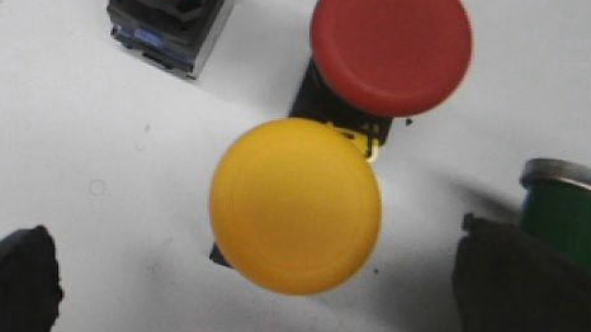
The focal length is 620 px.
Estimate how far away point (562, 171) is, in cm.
14.9
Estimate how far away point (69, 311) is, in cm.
19.8
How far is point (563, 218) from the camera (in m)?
0.146
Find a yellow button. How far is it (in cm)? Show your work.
Pixel: (296, 202)
Edges: (224, 154), (364, 259)
Apparent span = sqrt((364 - 224)**2 + (259 - 154)**2) = 175 px
Physical span ~ 3.8 cm
Distance = focal length * physical span / apparent span = 620 * 3.8 / 175 = 13.5 cm
